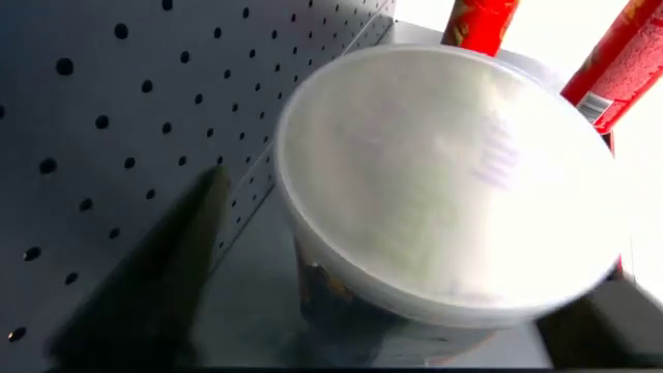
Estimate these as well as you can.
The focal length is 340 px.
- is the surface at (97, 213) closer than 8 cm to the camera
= Nope
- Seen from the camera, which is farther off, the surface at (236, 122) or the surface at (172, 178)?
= surface at (236, 122)
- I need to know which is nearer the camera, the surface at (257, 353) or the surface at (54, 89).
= surface at (54, 89)
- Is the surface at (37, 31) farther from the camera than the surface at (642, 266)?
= Nope
